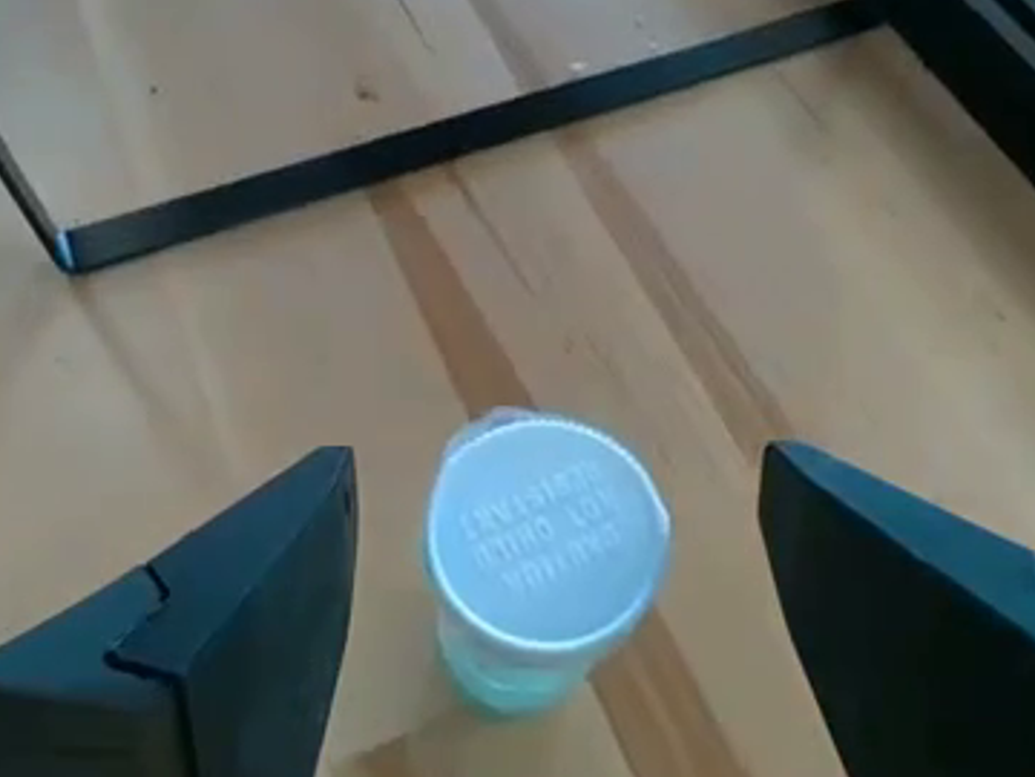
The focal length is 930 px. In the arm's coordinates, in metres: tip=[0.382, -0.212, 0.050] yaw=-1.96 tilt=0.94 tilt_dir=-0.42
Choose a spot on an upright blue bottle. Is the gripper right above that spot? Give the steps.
Upright blue bottle: pixel (539, 556)
Where the gripper would land: (578, 478)
Gap right in the picture ≈ -0.006 m
Gap up in the picture ≈ -0.012 m
Picture right, in the arm's axes = (cos(yaw), sin(yaw)) = (cos(-1.96), sin(-1.96)) = (-0.379, -0.925)
Picture up, in the arm's axes = (-sin(yaw), cos(yaw)) = (0.925, -0.379)
Move = gap right × picture right + gap up × picture up = -0.006 × (-0.379, -0.925) + (-0.012) × (0.925, -0.379) = (-0.009, 0.010) m
Goal = tip + move = (0.382, -0.212) + (-0.009, 0.010) = (0.373, -0.202) m
Distance to move = √((-0.009)² + 0.010²) = 0.013 m
Lined up (within 0.02 m)? 0.013 < 0.02, so yes
